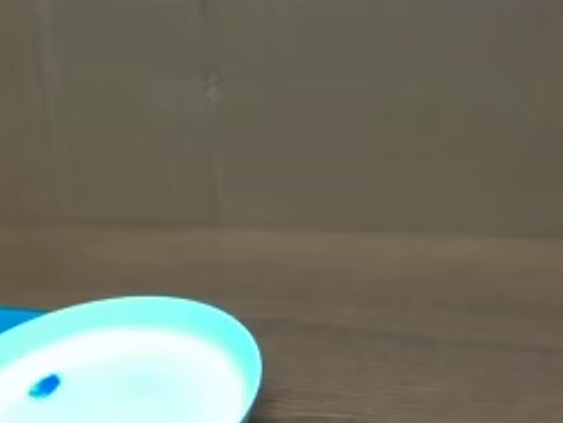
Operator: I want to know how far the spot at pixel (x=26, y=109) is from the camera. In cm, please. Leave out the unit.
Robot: 64.5
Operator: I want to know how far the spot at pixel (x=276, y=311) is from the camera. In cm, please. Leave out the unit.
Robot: 50.9
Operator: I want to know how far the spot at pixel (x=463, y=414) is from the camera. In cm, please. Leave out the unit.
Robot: 40.1
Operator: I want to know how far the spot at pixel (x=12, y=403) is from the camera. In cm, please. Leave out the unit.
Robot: 40.0
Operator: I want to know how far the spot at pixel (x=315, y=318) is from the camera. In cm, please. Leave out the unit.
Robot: 50.1
